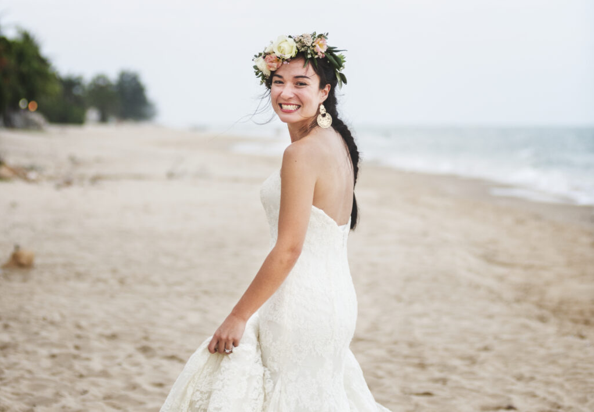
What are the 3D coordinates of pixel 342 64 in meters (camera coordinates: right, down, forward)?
(0.18, -0.56, 1.92)

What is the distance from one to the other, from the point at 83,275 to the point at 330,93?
516cm

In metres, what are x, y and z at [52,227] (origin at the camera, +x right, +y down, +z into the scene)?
(-4.11, 0.36, 8.14)

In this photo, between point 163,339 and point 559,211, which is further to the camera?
point 559,211

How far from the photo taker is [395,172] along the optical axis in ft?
75.5

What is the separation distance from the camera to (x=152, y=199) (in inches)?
433

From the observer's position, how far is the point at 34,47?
3146 centimetres

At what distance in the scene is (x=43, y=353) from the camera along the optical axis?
153 inches

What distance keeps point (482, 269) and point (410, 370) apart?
152 inches

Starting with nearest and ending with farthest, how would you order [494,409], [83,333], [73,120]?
[494,409]
[83,333]
[73,120]

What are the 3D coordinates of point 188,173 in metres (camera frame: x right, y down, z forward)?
(-3.58, -1.09, 16.05)

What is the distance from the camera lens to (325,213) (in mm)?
1805

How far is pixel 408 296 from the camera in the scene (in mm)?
6055

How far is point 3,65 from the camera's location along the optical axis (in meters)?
20.1

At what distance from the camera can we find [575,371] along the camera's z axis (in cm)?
402

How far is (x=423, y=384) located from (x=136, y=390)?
2.16 metres

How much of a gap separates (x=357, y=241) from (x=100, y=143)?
21768mm

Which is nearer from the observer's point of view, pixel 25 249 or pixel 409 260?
pixel 25 249

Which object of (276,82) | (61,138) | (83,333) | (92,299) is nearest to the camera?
(276,82)

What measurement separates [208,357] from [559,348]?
3990 mm

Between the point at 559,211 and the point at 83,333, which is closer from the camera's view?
the point at 83,333

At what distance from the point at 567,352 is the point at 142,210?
315 inches

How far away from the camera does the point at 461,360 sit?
4278mm
